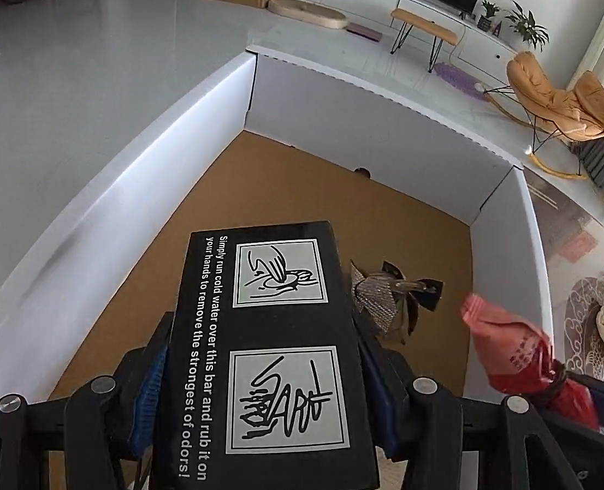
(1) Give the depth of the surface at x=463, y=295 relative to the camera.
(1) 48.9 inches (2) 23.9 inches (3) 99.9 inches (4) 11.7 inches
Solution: (4) 11.7 inches
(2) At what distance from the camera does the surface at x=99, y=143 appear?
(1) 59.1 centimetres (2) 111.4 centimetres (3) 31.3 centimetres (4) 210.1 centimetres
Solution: (2) 111.4 centimetres
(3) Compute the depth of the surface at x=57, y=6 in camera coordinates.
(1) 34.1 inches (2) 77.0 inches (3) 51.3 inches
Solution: (2) 77.0 inches
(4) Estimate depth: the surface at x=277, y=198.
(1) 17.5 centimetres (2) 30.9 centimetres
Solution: (2) 30.9 centimetres
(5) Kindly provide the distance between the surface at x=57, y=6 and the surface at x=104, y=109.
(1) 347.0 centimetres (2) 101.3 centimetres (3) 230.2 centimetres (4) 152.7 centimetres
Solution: (3) 230.2 centimetres
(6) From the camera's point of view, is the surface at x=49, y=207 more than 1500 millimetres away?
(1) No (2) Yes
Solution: (1) No
